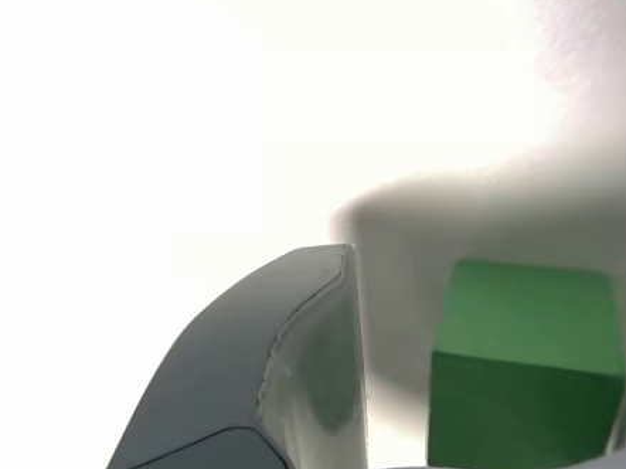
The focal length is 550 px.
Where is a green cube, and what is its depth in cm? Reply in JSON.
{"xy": [527, 360], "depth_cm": 10.8}
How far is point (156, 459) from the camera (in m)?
0.07
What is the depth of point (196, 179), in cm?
15.7
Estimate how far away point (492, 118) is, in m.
0.12
